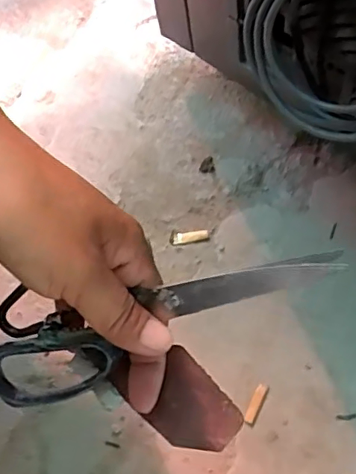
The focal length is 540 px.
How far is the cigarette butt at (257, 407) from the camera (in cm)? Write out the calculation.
Endpoints: (263, 384), (247, 425)
Real size ≈ 3.9 cm
Size in the image = √((263 − 247)² + (425 − 384)²) = 44 px
Depth = focal length × real size / size in the image = 540 × 3.9 / 44 = 47.9 cm
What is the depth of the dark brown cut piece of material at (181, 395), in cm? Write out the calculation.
Endpoints: (124, 354), (221, 451)
Real size ≈ 6.9 cm
Size in the image = √((221 − 124)² + (451 − 354)²) = 137 px
Depth = focal length × real size / size in the image = 540 × 6.9 / 137 = 27.2 cm
